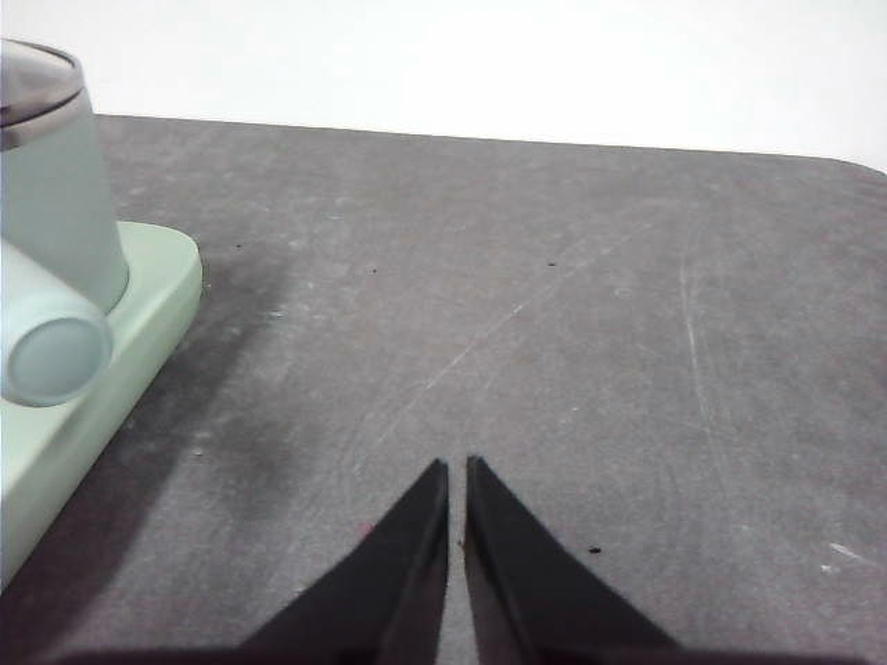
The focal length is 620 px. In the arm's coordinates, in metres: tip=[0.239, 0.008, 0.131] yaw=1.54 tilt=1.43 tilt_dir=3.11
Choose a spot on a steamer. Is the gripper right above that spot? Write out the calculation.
Steamer: at (49, 193)
Spot straight below the gripper: below the image
Gap right in the image: about -0.147 m
Gap up in the image: about 0.129 m
Image right, in the arm's axes = (cos(yaw), sin(yaw)) = (cos(1.54), sin(1.54)) = (0.031, 1.000)
Image up, in the arm's axes = (-sin(yaw), cos(yaw)) = (-1.000, 0.031)
Move = gap right * image right + gap up * image up = -0.147 * (0.031, 1.000) + 0.129 * (-1.000, 0.031) = (-0.134, -0.143) m
New position = tip + move = (0.239, 0.008) + (-0.134, -0.143) = (0.105, -0.135) m
Distance to move = sqrt((-0.134)^2 + (-0.143)^2) = 0.196 m
Lined up (within 0.02 m)? 0.196 >= 0.02, so no
